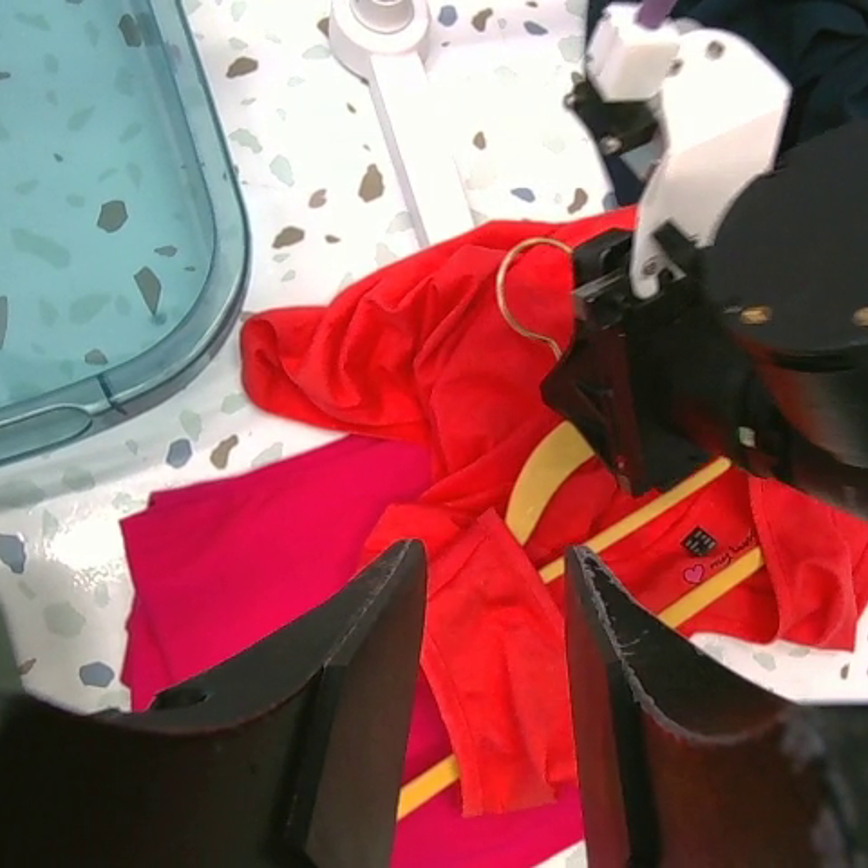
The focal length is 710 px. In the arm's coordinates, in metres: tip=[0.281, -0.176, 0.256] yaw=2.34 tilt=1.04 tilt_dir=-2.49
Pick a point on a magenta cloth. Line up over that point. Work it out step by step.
Magenta cloth: at (234, 556)
Spot straight below the gripper: (419, 564)
Offset right in the picture ≈ -0.093 m
Offset up in the picture ≈ 0.003 m
Picture right, in the arm's axes = (cos(yaw), sin(yaw)) = (cos(2.34), sin(2.34)) = (-0.696, 0.718)
Picture up, in the arm's axes = (-sin(yaw), cos(yaw)) = (-0.718, -0.696)
Move = offset right × picture right + offset up × picture up = -0.093 × (-0.696, 0.718) + 0.003 × (-0.718, -0.696) = (0.063, -0.069) m
Goal = tip + move = (0.281, -0.176) + (0.063, -0.069) = (0.344, -0.245) m
Distance to move = √(0.063² + (-0.069)²) = 0.093 m
Lined up already (within 0.02 m)? 0.093 ≥ 0.02, so no
